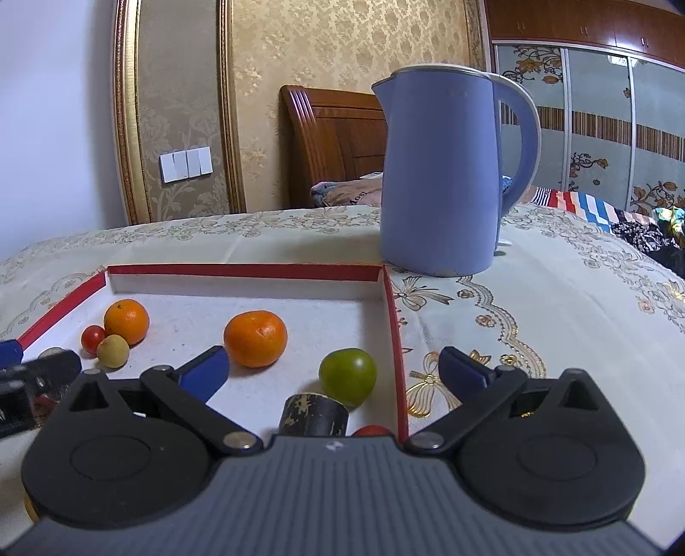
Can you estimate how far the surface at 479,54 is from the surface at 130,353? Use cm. 315.3
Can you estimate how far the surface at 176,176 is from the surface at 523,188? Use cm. 94.4
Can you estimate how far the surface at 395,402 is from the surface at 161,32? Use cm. 114.3
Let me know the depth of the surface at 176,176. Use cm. 89.3
